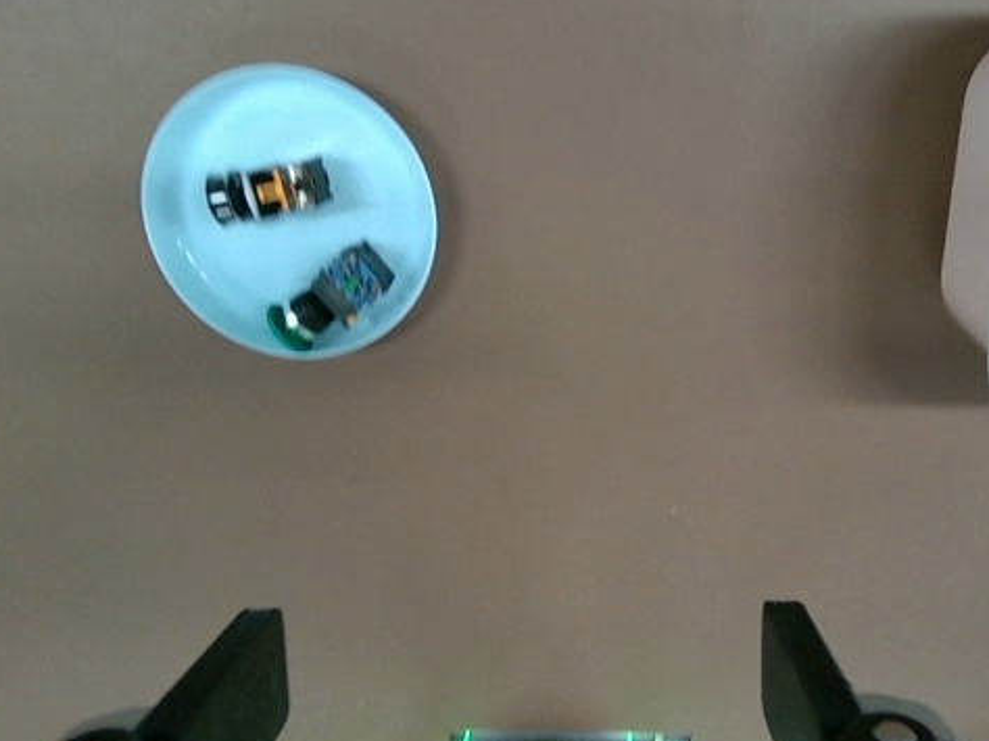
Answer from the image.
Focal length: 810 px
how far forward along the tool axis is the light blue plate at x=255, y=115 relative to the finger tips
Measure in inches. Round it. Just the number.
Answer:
14
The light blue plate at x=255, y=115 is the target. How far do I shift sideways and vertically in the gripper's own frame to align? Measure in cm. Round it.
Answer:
left: 19 and up: 16
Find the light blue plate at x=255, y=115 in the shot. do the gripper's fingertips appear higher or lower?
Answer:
lower
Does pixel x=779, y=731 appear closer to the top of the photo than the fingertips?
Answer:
no
